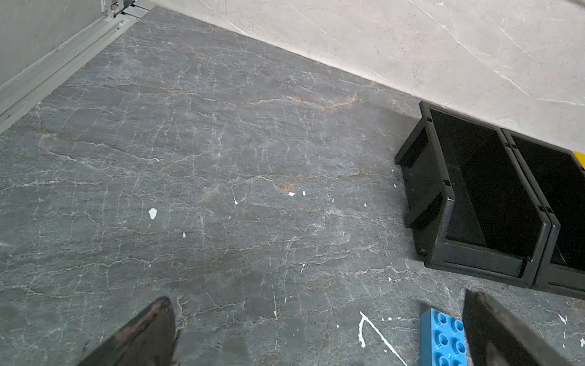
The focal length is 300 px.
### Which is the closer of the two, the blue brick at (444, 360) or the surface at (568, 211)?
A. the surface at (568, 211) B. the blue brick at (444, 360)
B

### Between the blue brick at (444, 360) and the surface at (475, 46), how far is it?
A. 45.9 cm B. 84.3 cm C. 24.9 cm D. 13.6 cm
A

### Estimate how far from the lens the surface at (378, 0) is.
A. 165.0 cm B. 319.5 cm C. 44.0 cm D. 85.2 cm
C

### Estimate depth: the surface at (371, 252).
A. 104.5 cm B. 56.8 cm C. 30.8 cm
C

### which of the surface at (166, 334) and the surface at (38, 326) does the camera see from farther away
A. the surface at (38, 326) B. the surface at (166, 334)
A

